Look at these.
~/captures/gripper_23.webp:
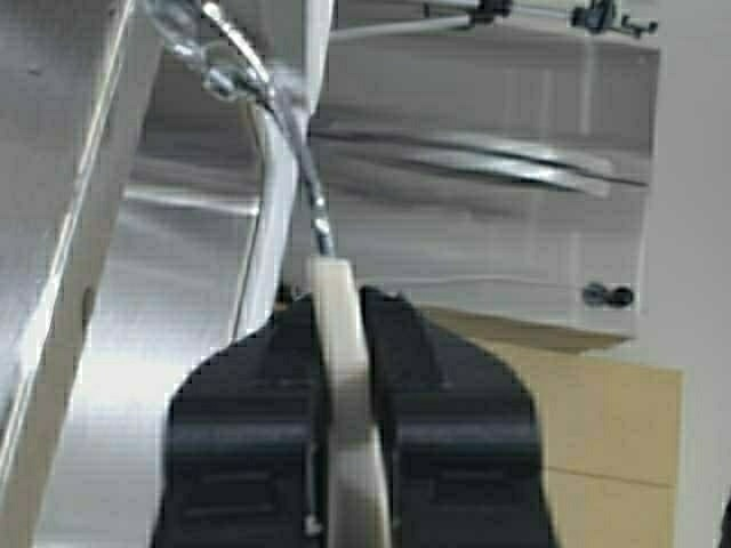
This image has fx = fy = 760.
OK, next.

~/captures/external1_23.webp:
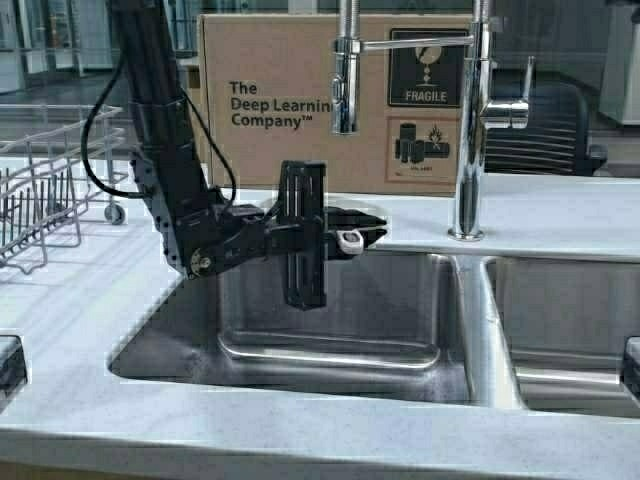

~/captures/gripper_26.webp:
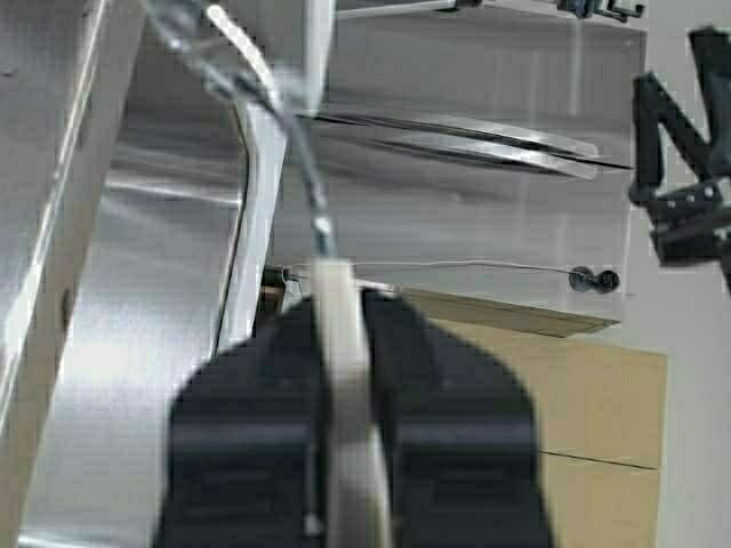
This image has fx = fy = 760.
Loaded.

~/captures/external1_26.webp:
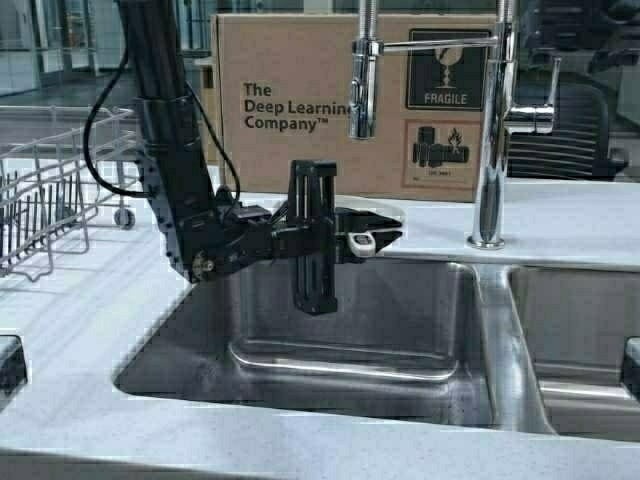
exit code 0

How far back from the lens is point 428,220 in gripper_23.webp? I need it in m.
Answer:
approximately 1.96 m
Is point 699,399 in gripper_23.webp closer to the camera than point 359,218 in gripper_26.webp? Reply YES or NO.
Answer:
NO
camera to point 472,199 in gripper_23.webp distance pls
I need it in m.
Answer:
approximately 1.95 m
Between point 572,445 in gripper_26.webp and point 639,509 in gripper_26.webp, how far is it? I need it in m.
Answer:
approximately 0.27 m
